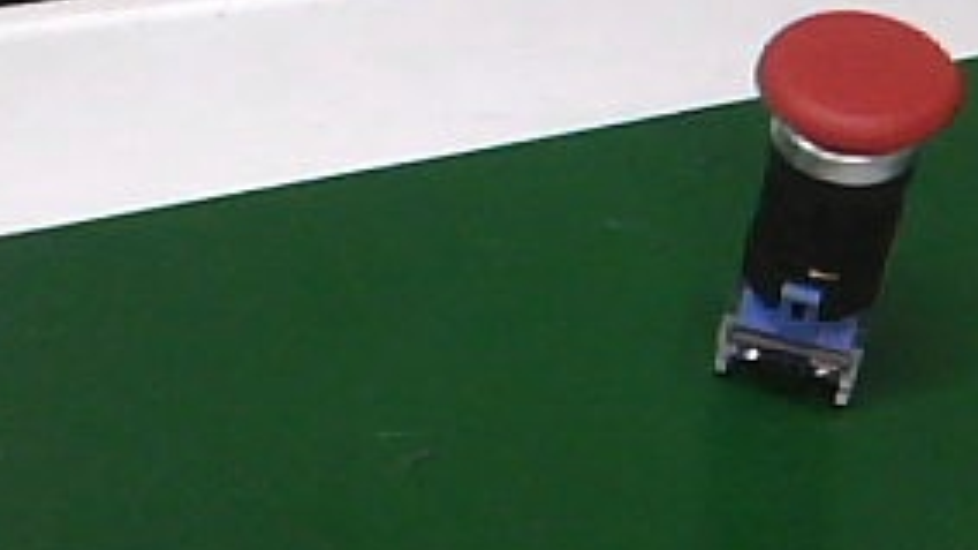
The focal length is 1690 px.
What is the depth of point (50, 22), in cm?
54.4
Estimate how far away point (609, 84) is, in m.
0.536
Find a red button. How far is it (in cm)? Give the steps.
Pixel: (862, 84)
Edge pixels: (758, 83), (962, 83)
Size in pixels = 962 - 758 = 204 px
Physical size: about 3.6 cm
Depth = focal length * physical size / size in pixels = 1690 * 3.6 / 204 = 29.8 cm
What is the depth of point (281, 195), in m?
0.399
